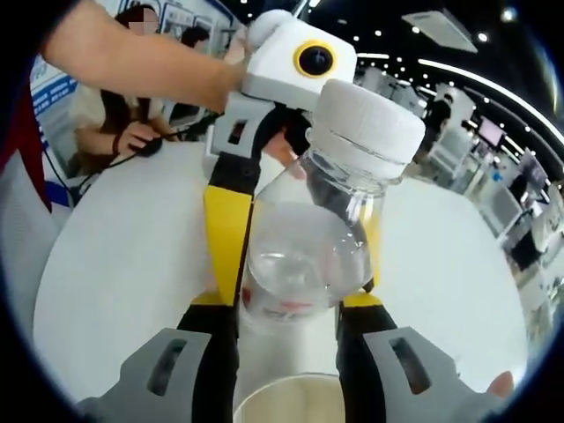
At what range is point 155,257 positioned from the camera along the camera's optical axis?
167 mm

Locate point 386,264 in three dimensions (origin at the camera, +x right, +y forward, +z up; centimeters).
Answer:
(13.7, 22.1, -7.8)

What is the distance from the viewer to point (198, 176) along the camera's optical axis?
28.0cm

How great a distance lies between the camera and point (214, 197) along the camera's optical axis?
0.087 meters

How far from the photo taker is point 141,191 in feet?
0.756

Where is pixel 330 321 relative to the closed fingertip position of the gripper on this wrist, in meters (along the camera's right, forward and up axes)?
(0.034, 0.031, -0.058)

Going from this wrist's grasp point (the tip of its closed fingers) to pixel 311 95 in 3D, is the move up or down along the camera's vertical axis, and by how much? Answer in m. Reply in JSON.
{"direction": "up", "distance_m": 0.132}

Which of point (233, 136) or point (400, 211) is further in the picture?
point (400, 211)

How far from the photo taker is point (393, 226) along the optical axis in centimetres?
28.3

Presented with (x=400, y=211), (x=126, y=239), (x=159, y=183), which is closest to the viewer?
(x=126, y=239)

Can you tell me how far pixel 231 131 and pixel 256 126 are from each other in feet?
0.053

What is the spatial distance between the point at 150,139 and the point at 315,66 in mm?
352

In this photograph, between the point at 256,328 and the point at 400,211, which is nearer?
the point at 256,328

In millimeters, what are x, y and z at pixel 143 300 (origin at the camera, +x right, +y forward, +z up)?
(-143, 130, -92)

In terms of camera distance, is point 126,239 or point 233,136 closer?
point 233,136

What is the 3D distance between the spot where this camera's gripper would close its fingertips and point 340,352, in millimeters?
67

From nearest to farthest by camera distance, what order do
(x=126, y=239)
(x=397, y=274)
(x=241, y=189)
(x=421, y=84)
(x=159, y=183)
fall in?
(x=241, y=189)
(x=126, y=239)
(x=397, y=274)
(x=159, y=183)
(x=421, y=84)

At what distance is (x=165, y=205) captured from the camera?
223mm

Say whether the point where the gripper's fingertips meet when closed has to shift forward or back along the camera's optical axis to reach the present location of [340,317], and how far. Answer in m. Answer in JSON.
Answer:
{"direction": "back", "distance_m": 0.051}

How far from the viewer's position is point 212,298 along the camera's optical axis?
87 millimetres

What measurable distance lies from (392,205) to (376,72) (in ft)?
16.198

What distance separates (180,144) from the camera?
13.65 inches

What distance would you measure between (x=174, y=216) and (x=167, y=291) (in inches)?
4.07

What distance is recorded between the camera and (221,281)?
0.081 metres

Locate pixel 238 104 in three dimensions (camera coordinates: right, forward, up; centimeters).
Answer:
(-3.1, 10.8, 6.9)

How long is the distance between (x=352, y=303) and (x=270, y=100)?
0.444ft

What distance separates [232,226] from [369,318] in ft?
0.257
